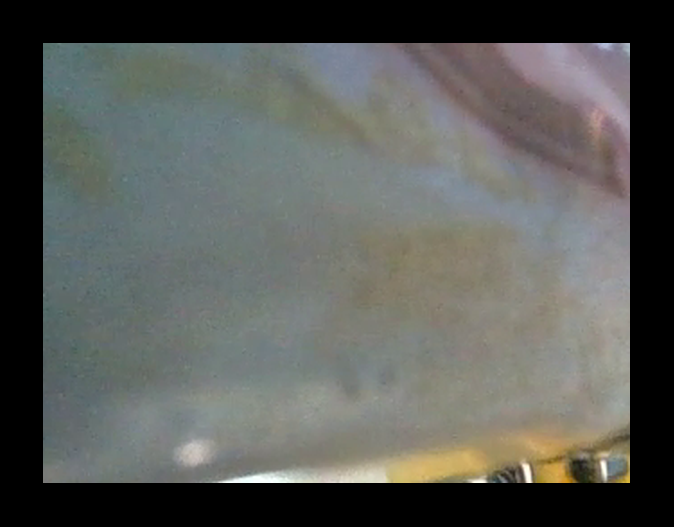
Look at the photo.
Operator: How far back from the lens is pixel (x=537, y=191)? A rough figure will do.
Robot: Roughly 0.06 metres
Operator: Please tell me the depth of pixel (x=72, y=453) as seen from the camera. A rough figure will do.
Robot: Roughly 0.04 metres
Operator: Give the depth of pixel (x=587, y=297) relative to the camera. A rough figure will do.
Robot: Roughly 0.06 metres
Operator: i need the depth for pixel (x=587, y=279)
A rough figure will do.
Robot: Roughly 0.06 metres
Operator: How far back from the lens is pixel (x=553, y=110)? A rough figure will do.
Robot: Roughly 0.06 metres
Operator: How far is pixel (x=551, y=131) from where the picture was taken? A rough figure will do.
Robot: Roughly 0.06 metres
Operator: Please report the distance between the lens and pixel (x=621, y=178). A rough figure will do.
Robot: Roughly 0.07 metres
